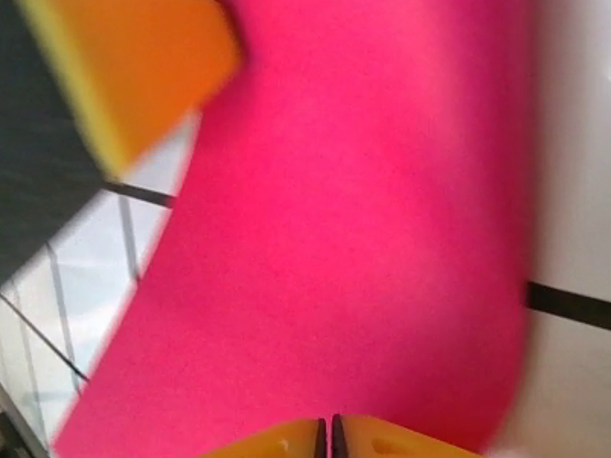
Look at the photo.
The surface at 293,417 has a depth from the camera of 12.9 cm.
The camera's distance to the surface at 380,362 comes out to 10.9 cm.
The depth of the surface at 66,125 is 10.5 cm.
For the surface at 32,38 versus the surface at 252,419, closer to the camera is the surface at 32,38.
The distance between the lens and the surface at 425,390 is 10.1 cm.
